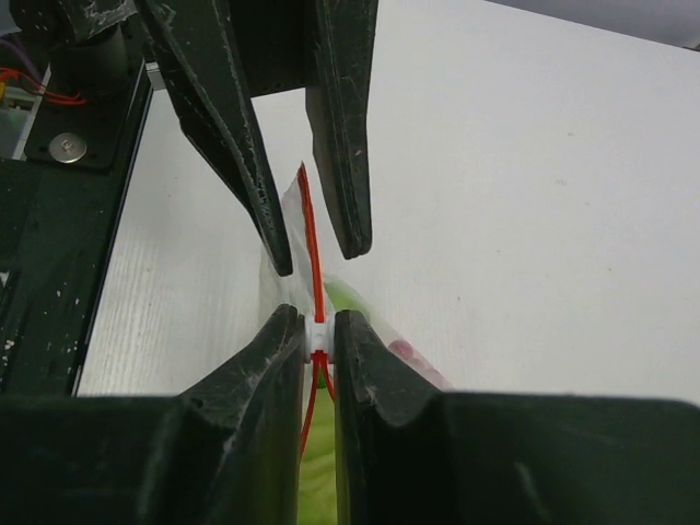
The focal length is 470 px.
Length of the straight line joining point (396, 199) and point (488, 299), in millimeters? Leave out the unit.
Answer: 128
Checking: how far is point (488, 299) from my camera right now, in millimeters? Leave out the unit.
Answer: 444
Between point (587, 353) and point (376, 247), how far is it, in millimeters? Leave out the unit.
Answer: 221
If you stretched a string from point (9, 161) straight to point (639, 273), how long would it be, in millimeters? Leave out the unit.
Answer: 606
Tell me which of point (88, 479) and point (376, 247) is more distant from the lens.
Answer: point (376, 247)
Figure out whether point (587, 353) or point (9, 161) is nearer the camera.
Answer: point (9, 161)
